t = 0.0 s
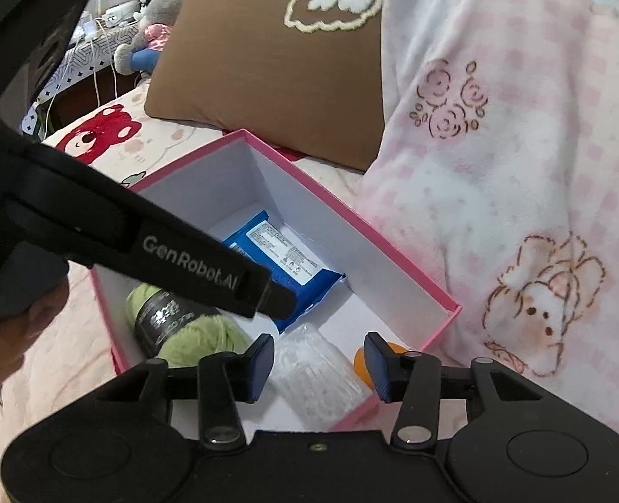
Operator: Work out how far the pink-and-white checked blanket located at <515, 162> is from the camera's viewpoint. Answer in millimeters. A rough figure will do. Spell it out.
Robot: Two hundred three millimetres.
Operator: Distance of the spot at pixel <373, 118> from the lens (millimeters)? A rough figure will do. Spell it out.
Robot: Three hundred thirty-three millimetres.
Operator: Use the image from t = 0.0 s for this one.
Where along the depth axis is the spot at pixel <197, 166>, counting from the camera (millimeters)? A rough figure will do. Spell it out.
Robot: Three hundred twenty-five millimetres.
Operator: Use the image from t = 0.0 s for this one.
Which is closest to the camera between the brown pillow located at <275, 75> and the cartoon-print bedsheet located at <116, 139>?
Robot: The brown pillow.
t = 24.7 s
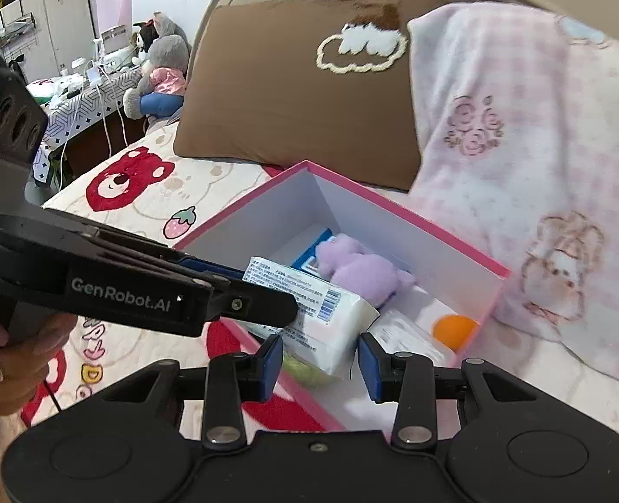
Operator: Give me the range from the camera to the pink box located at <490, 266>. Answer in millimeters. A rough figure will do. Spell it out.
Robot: Two hundred seventy-one millimetres.
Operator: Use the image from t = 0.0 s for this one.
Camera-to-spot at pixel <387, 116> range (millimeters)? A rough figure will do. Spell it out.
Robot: Three hundred ten millimetres.
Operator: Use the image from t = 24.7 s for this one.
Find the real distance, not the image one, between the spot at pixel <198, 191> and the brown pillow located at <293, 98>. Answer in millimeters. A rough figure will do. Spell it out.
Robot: Two hundred fifty millimetres.
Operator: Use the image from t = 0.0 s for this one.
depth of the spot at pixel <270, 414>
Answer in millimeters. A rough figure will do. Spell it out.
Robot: Two hundred fifty-four millimetres.
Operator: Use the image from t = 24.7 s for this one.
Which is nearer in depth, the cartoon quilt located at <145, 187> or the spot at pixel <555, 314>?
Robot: The spot at pixel <555, 314>.
